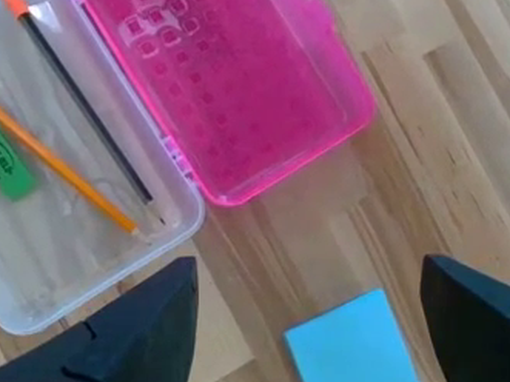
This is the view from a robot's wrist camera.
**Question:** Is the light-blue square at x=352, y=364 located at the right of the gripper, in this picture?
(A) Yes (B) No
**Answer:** A

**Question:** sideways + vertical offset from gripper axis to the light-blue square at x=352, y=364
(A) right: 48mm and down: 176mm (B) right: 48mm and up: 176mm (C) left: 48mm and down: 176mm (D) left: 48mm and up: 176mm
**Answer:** A

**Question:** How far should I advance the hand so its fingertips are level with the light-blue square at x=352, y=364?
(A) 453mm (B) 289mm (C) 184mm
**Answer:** C

